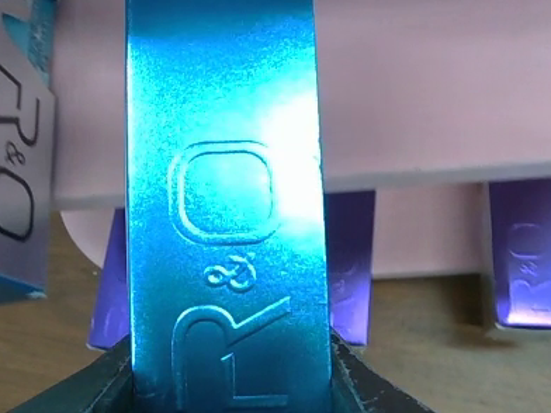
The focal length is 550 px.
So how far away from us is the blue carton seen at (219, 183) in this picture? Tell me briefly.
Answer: I'd say 11.2 centimetres.
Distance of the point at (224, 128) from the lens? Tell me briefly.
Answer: The point at (224, 128) sits about 11.4 centimetres away.
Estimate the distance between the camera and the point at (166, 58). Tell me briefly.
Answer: About 11.6 centimetres from the camera.
